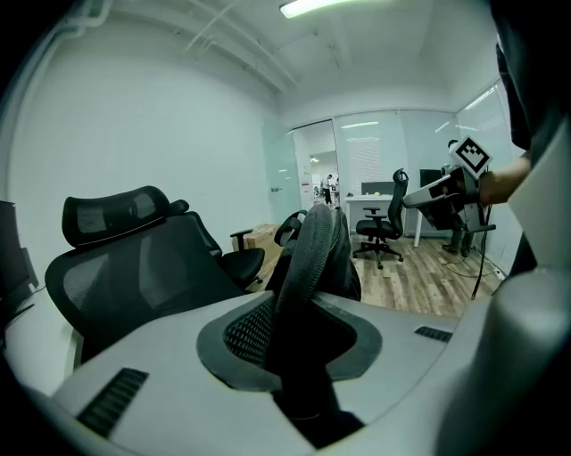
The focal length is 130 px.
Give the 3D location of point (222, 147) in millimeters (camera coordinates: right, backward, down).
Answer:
(-861, -1569, -1057)

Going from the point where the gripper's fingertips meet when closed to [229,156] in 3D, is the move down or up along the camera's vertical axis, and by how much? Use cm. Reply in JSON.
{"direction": "up", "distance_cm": 102.8}

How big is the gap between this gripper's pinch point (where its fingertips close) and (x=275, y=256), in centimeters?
200.5

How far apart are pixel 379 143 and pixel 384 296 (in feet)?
8.60

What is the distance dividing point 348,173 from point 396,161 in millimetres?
976

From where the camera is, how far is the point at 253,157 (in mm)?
2098

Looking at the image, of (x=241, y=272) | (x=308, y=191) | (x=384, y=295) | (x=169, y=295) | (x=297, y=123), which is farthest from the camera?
(x=308, y=191)

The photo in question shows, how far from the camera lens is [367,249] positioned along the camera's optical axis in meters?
1.78

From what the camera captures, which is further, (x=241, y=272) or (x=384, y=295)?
(x=384, y=295)

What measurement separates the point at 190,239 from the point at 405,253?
2.48 m

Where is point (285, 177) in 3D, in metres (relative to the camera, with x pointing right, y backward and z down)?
(-0.015, -2.801, -1.034)

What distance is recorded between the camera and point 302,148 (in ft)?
10.75

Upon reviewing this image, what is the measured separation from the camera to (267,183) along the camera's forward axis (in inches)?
95.62

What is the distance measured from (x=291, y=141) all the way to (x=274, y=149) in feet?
2.19

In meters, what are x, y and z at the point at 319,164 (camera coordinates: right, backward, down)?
(0.918, -3.493, -1.705)

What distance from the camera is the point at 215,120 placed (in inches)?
55.25

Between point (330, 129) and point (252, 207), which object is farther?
point (330, 129)

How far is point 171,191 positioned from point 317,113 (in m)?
3.09

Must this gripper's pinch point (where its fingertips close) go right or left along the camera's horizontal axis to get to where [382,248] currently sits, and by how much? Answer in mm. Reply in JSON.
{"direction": "right", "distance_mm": 1373}

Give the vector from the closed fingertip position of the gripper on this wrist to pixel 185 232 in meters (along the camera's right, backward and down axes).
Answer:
(-0.400, -0.340, -0.025)

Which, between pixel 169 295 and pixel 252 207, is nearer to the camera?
pixel 169 295

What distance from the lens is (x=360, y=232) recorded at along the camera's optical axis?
165.2cm

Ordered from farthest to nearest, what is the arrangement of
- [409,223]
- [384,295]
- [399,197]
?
[409,223], [399,197], [384,295]

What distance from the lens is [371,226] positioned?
1.57m

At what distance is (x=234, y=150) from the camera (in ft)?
5.71

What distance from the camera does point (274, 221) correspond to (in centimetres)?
265.5

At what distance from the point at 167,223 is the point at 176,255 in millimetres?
130
